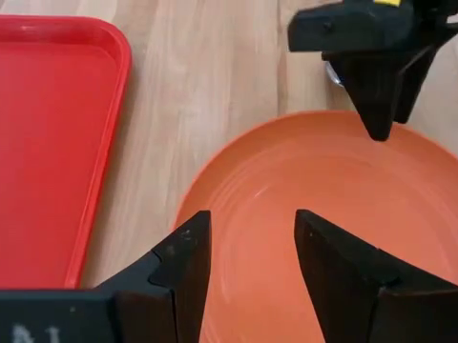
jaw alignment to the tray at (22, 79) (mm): 228 left, 39 up
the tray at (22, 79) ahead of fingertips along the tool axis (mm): 245
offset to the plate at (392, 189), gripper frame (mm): 135 right, 48 down, 150 forward
